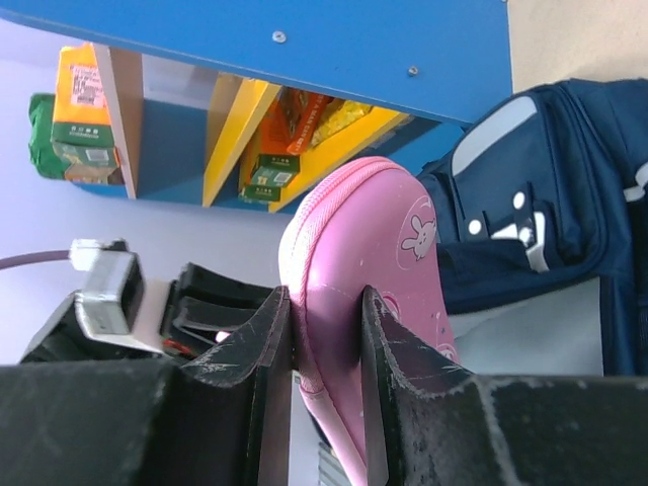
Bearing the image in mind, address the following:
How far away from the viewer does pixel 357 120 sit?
0.468m

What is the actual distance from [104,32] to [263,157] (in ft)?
1.199

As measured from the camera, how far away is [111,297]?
0.229 metres

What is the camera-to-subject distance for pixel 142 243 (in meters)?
0.751

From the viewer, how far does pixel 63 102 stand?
18.22 inches

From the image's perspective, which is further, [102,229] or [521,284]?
[102,229]

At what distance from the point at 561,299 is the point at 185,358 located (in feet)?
0.960

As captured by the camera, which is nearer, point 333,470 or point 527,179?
point 527,179

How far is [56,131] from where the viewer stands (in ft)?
1.529

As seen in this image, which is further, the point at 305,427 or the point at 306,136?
the point at 305,427

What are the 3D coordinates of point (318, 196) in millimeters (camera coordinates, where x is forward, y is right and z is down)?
(135, -5, -18)

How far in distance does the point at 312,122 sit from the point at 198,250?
0.387 m

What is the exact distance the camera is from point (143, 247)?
752mm

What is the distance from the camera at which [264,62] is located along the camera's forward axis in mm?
321

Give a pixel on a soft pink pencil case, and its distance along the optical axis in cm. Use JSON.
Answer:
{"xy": [375, 233], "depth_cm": 13.8}

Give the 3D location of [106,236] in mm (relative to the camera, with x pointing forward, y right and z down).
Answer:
(729, -415, -24)

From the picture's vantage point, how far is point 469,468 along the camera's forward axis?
0.040 metres

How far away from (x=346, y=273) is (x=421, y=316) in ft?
0.224
